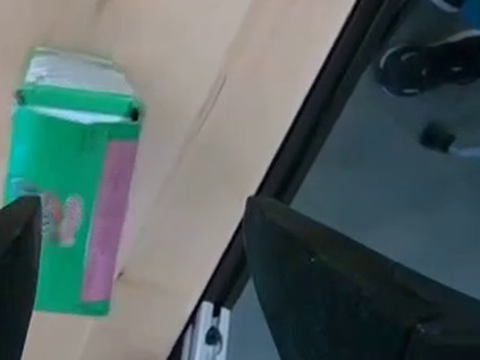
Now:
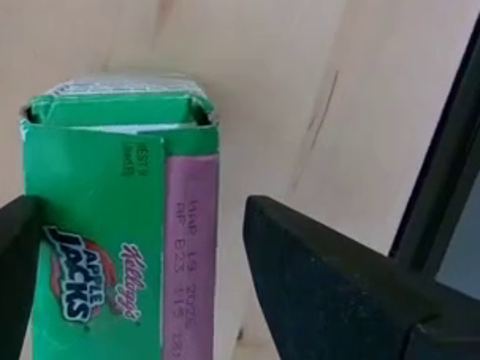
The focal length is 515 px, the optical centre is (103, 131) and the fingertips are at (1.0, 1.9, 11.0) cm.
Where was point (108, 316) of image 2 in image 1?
[53, 242]
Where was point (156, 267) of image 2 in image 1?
[88, 213]
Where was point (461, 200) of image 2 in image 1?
[294, 190]
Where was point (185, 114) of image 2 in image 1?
[126, 111]
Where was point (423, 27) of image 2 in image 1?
[292, 52]
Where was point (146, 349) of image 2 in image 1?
[74, 266]
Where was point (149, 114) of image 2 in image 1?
[101, 107]
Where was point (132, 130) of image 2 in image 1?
[89, 121]
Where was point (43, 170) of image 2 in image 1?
[25, 143]
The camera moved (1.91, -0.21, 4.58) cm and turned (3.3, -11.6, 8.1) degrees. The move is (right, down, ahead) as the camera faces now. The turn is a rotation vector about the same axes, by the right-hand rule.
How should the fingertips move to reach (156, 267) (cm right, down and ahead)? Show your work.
In image 1: (88, 213)
Lens distortion: small
With the camera's turn undone = (88, 213) rotated by (-3.3, 11.6, -8.1) degrees = (208, 239)
Parallax in x = 208 − 156 = 52 px
Pixels from centre = 208 − 103 = 105 px
Depth = (focal length × move right − pixels from centre × move ahead) ÷ parallax = (515 × 1.91 − 105 × 4.58) ÷ 52 = (983.65 − 480.9) ÷ 52 = 502.75 ÷ 52 = 9.7 cm
Right of the camera = (x − centre x) × depth ÷ focal length = (156 − 103) × 9.7 ÷ 515 = 1.0 cm
Down from the camera = (y − centre y) × depth ÷ focal length = (267 − 131) × 9.7 ÷ 515 = 2.6 cm
From the fingertips = (right, down, depth) − fingertips = (1.0, 2.6, 9.7) − (1.0, 1.9, 11.0) = (0.0, 0.7, -1.3) cm
Would closing now pinch that exact spot? yes
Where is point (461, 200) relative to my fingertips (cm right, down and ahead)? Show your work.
In image 1: (294, 190)
Lens distortion: small, but the shift is too small to rely on once the turn is undone
Depth by eye ≈ 22.1 cm
Right of the camera ≈ 15.6 cm
Down from the camera ≈ 3.0 cm
From the fingertips = (right, down, depth) − fingertips = (15.6, 3.0, 22.1) − (1.0, 1.9, 11.0) = (14.6, 1.1, 11.1) cm
Would closing now pinch that exact spot? no
